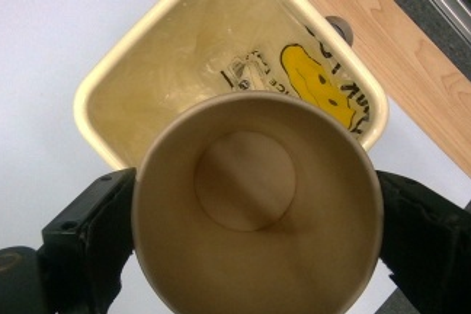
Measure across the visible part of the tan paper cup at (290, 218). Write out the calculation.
Physical span ≈ 6.7 cm
Endpoints: (133, 218), (381, 218)
Span in the image = 381 − 133 = 248 px
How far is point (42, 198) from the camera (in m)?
0.33
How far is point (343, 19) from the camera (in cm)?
36.6
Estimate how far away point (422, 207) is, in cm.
7.5
